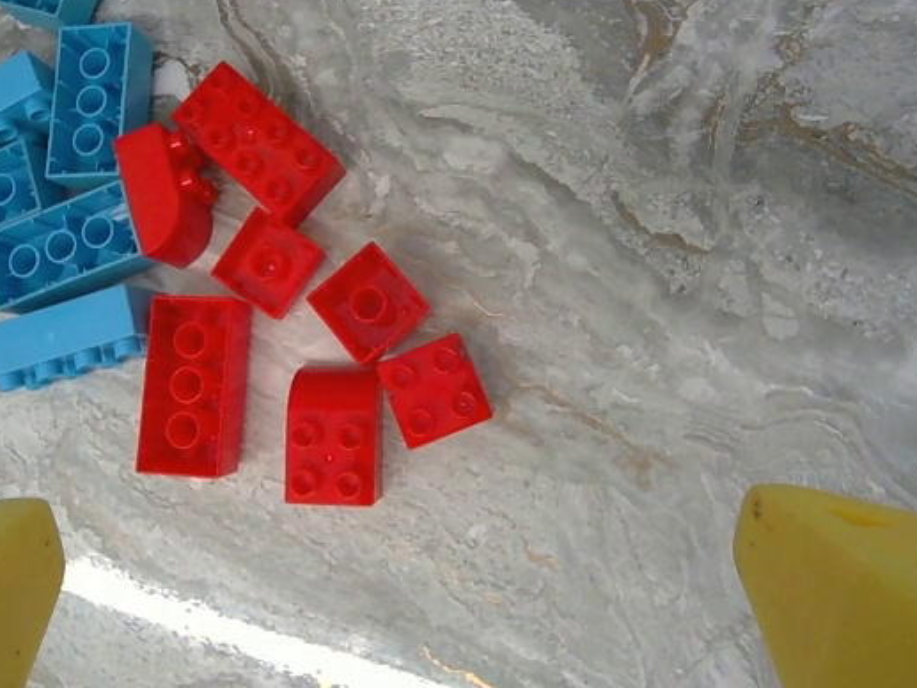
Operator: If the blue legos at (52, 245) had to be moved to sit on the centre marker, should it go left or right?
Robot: right
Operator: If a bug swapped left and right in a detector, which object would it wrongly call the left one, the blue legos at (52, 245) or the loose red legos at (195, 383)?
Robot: the loose red legos
